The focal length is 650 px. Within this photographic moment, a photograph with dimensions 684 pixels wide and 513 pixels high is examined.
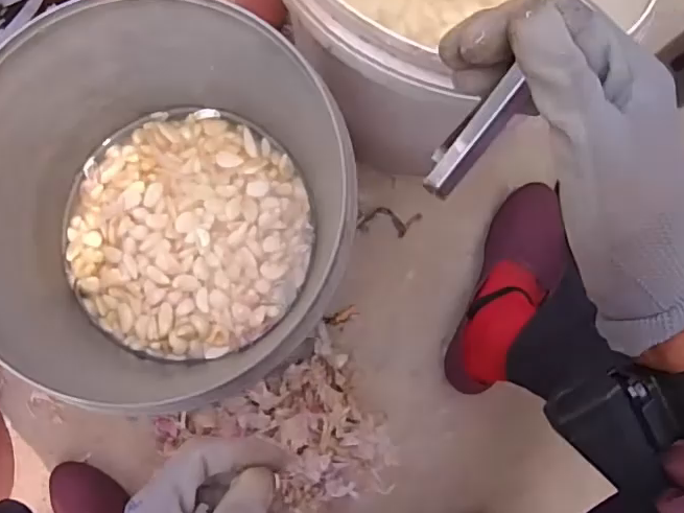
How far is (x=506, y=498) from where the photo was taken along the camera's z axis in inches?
27.23

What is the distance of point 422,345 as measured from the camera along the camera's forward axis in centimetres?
72.1

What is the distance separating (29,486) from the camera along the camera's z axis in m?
0.677

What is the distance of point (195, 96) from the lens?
597 millimetres

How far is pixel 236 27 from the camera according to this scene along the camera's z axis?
438 millimetres
